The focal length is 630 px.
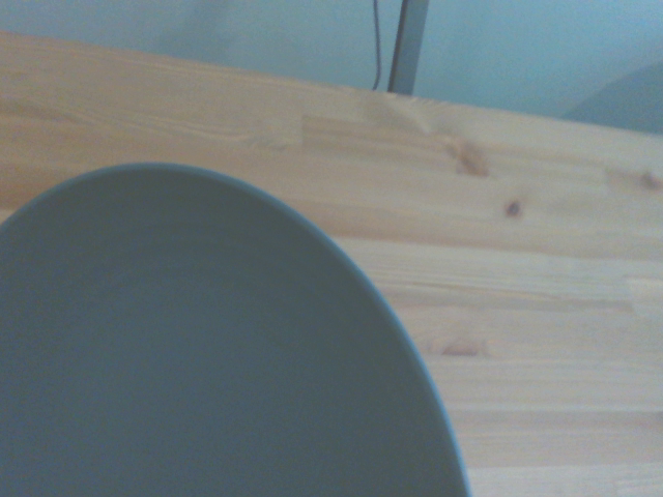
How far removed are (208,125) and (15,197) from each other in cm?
17.1

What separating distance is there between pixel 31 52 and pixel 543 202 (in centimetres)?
50.0

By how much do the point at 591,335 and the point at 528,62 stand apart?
567 millimetres

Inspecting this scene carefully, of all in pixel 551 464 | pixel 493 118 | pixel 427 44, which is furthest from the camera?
pixel 427 44

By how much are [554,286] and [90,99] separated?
456mm

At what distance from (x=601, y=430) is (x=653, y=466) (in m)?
0.056

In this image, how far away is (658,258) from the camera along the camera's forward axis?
660 millimetres

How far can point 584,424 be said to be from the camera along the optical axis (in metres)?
0.554

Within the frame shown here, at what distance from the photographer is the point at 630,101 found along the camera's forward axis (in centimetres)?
110.1

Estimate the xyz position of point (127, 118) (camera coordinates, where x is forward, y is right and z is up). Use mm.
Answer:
(545, -173, 119)

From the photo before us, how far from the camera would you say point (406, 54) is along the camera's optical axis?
0.695 metres

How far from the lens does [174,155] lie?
54.4 centimetres

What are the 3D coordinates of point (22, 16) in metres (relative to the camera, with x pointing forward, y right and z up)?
(0.866, -0.420, 0.330)

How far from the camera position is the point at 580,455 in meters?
0.540

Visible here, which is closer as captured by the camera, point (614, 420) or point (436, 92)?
point (614, 420)

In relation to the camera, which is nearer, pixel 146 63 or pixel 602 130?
pixel 146 63

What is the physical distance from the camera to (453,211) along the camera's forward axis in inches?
23.88

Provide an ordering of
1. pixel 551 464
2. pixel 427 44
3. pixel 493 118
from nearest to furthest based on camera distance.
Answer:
pixel 551 464 → pixel 493 118 → pixel 427 44

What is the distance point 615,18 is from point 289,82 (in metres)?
0.593

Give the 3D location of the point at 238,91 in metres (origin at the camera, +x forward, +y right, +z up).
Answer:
(0.590, -0.084, 0.154)

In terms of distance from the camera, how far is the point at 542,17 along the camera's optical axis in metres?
0.927

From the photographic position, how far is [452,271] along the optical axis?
0.578 m
